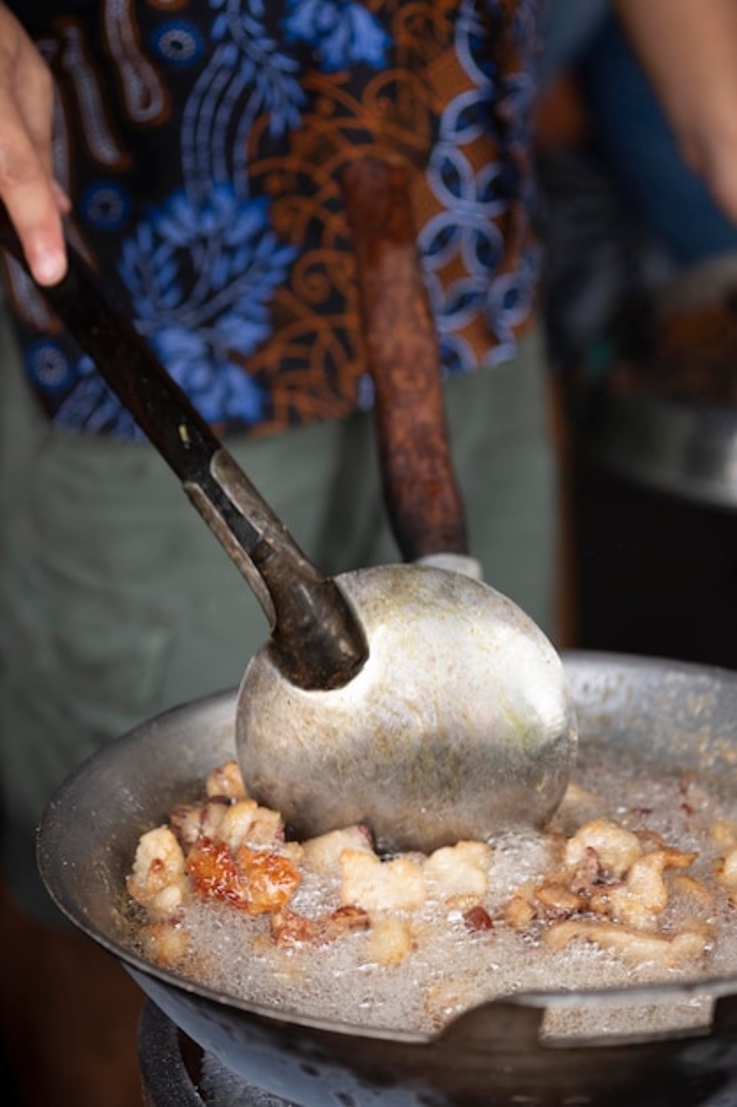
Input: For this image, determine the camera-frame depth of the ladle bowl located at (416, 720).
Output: 83.3 centimetres
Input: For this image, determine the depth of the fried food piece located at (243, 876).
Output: 82.0 centimetres
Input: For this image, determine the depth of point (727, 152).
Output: 122.0 centimetres
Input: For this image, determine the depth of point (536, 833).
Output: 86.0 centimetres
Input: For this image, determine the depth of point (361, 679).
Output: 83.8 centimetres
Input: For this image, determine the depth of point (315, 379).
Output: 117.8 centimetres
